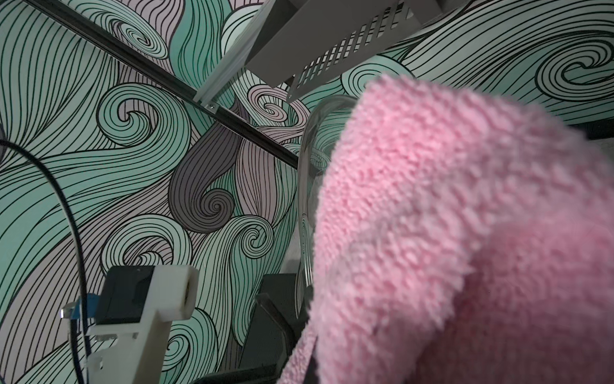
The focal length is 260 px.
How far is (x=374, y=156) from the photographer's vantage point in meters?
0.06

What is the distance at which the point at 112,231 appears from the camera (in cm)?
64.9

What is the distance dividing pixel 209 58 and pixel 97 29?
0.825 feet

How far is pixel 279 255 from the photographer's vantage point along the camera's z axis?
91.2 cm

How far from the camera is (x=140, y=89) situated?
685mm

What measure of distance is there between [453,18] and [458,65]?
7.3 cm

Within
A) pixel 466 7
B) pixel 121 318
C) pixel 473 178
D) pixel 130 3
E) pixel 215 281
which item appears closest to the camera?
pixel 473 178

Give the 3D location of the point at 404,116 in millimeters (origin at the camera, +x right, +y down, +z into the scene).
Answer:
(22, -16, 55)

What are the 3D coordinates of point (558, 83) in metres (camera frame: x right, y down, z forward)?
(0.350, -0.141, 0.321)

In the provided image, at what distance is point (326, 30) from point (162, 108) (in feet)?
2.05

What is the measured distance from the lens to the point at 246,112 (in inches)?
29.57

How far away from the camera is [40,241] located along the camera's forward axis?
0.58m

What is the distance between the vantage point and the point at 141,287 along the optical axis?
176 millimetres

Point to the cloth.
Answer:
(485, 253)

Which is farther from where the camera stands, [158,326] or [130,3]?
[130,3]

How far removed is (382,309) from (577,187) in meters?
0.04

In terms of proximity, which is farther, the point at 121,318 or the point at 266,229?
the point at 266,229

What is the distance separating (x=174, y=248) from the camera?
71.6cm
